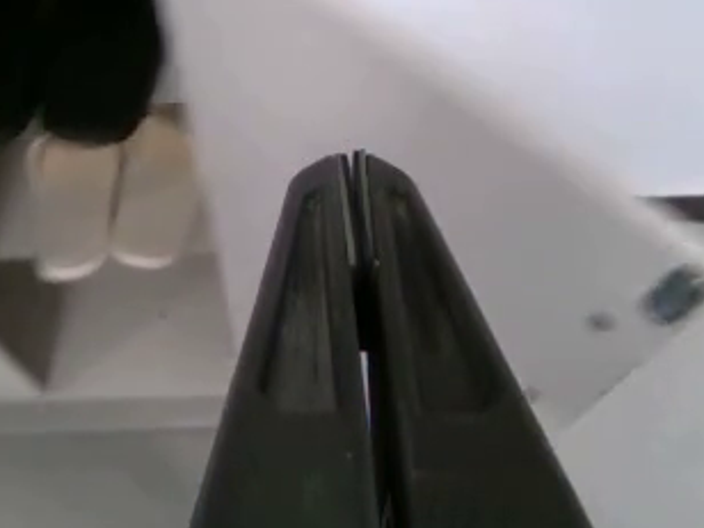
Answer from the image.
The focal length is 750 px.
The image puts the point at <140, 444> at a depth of 101.8 cm.
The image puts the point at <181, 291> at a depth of 96.5 cm.
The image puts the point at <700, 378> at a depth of 103.2 cm.
